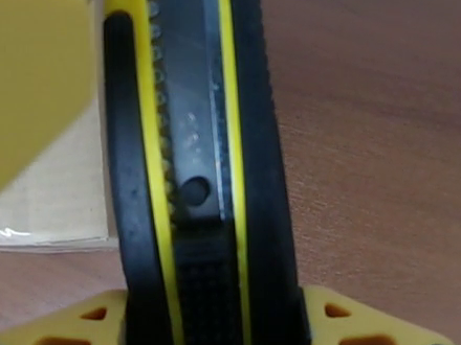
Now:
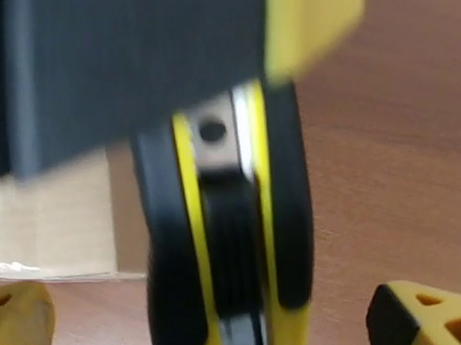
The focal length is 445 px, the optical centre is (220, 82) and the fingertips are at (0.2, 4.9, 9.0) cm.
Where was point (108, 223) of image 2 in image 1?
[99, 187]
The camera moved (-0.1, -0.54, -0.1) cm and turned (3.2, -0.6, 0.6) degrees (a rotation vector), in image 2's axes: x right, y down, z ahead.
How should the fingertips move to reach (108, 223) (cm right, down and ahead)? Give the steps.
In image 1: (99, 187)
Lens distortion: small
Without the rotation = (99, 187) rotated by (-3.2, 0.6, -0.6) degrees = (103, 215)
Shift in y = 215 - 223 = -8 px, too small to triangulate
Estimated depth ≈ 19.1 cm
Right of the camera ≈ -5.1 cm
Down from the camera ≈ 6.4 cm
From the fingertips = (right, down, depth) - fingertips = (-5.1, 6.4, 19.1) - (0.2, 4.9, 9.0) = (-5.3, 1.5, 10.1) cm
Is that point where the fingertips would close? no
